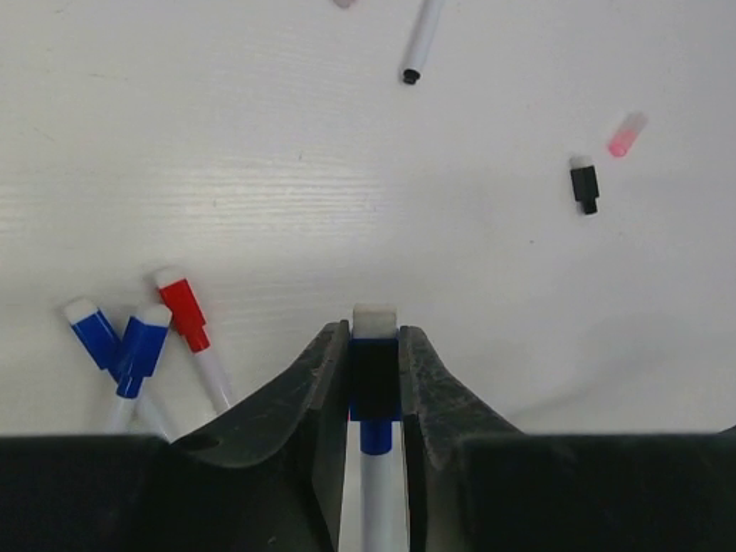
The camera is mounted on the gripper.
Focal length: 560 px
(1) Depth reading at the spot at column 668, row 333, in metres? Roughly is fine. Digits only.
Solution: 0.44
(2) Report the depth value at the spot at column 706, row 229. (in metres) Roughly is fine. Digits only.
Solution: 0.46
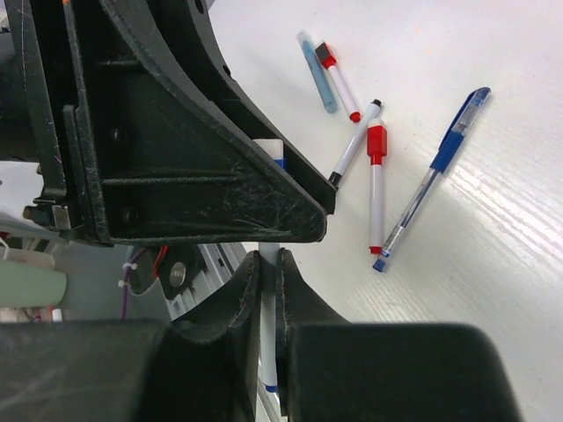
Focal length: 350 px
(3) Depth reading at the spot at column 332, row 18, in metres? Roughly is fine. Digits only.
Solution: 0.37
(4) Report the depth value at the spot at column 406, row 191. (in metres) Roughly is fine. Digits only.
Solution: 0.26
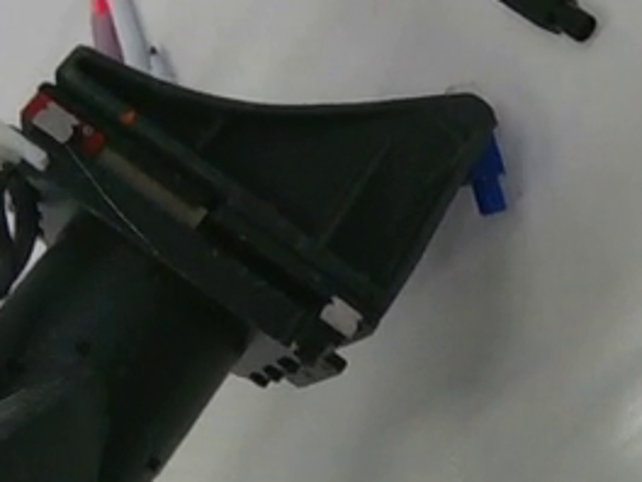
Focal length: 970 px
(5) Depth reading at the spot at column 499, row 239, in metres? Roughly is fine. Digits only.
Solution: 0.31
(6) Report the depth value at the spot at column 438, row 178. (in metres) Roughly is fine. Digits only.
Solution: 0.27
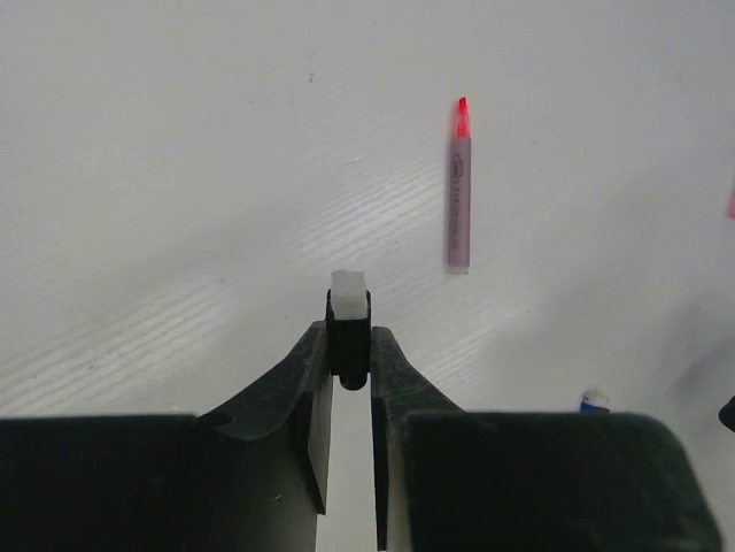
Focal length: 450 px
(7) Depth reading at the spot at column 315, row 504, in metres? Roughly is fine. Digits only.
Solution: 0.09
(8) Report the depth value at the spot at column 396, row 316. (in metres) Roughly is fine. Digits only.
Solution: 0.26
